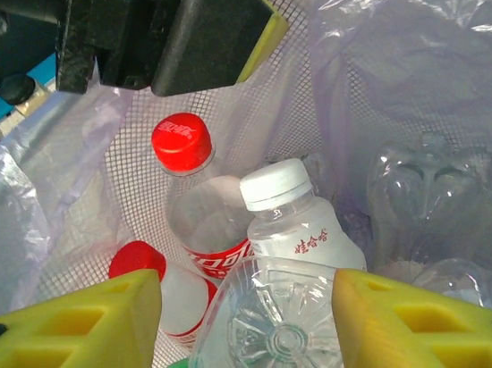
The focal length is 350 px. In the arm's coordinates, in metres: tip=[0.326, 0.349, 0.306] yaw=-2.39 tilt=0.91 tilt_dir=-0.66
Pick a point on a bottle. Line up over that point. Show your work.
Bottle: at (267, 323)
Where the gripper would land: (285, 303)
Gap right in the image ≈ -0.011 m
Gap up in the image ≈ -0.010 m
Image right, in the arm's axes = (cos(yaw), sin(yaw)) = (cos(-2.39), sin(-2.39)) = (-0.731, -0.683)
Image up, in the arm's axes = (-sin(yaw), cos(yaw)) = (0.683, -0.731)
Move = gap right × image right + gap up × image up = -0.011 × (-0.731, -0.683) + (-0.010) × (0.683, -0.731) = (0.001, 0.015) m
Goal = tip + move = (0.326, 0.349) + (0.001, 0.015) = (0.327, 0.364) m
Distance to move = √(0.001² + 0.015²) = 0.015 m
Already lined up (within 0.02 m)? 0.015 < 0.02, so yes
